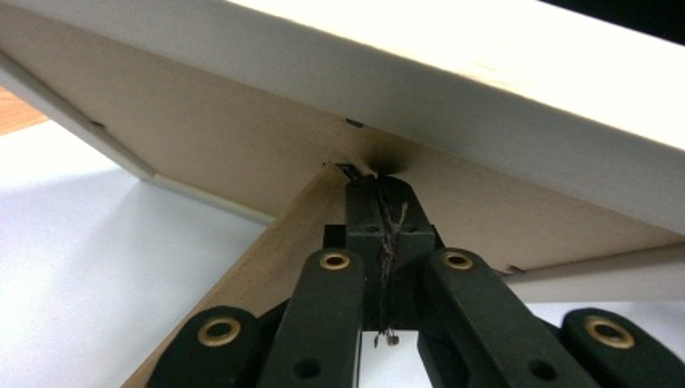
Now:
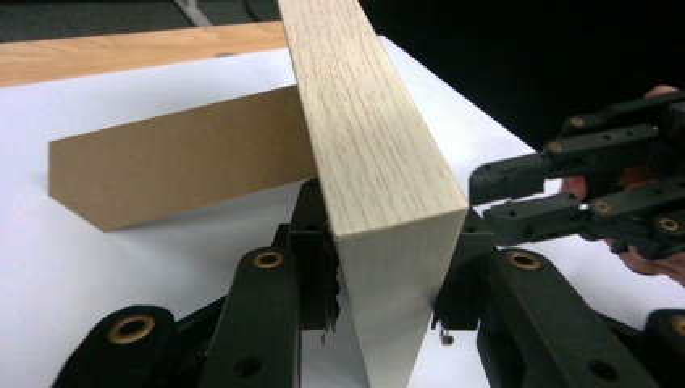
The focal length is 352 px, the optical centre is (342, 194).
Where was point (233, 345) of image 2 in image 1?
on the gripper
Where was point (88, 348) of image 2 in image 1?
on the gripper
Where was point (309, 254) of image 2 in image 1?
on the gripper
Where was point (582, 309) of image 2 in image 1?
on the gripper
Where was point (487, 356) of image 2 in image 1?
on the gripper
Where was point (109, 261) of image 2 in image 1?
[174, 298]
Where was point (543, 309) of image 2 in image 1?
on the gripper
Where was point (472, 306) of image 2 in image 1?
on the gripper
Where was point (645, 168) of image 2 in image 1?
out of view
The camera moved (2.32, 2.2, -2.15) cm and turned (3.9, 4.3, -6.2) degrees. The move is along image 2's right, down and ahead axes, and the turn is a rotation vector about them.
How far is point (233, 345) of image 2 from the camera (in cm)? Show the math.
Match in image 1: it moves with the camera, so can't triangulate
Depth ~ 5.2 cm
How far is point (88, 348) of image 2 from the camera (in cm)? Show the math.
Match in image 1: it moves with the camera, so can't triangulate
Depth ~ 5.2 cm
